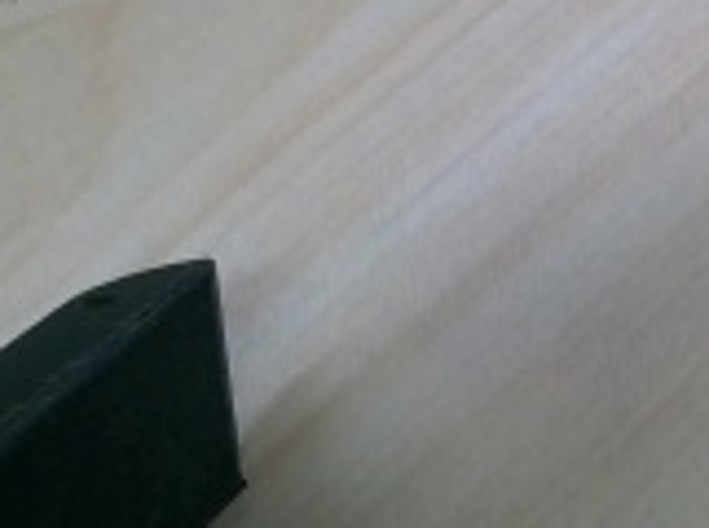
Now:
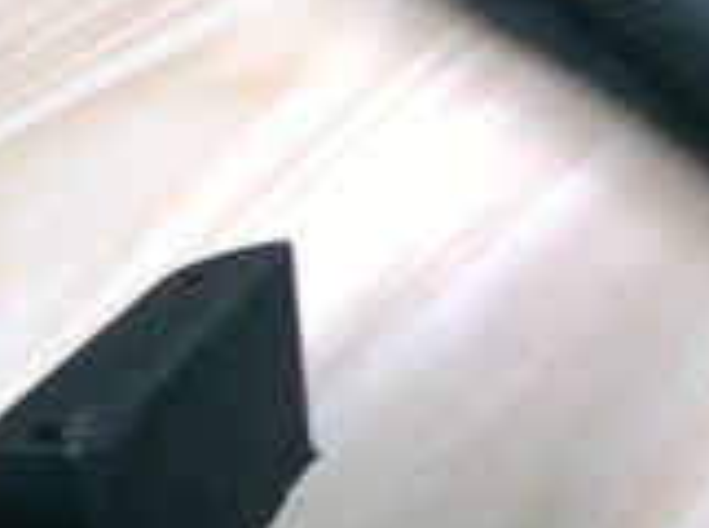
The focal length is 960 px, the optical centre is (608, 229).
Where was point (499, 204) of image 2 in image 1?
out of view
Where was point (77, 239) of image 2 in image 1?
[234, 35]
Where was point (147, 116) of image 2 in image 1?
out of view
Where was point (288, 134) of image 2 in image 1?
out of view
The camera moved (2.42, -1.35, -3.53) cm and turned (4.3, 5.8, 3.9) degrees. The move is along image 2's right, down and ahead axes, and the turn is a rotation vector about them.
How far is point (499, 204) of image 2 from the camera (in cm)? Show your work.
In image 1: out of view, so can't triangulate
Depth by eye ≈ 15.9 cm
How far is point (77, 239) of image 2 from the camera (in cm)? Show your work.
In image 1: (234, 35)
Lens distortion: small
Corrected for the turn = (234, 35) rotated by (-4.3, -5.8, -3.9) degrees = (112, 132)
Shift in y = 132 - 239 = -107 px
Pixels from centre = 132 - 229 = -97 px
Depth = (focal length * move down - pixels from centre * move ahead) / shift = (960 * (-1.35) - (-97) * (-3.53)) / (-107) = (-1296 - 342.41) / (-107) = -1638.41 / (-107) = 15.3 cm
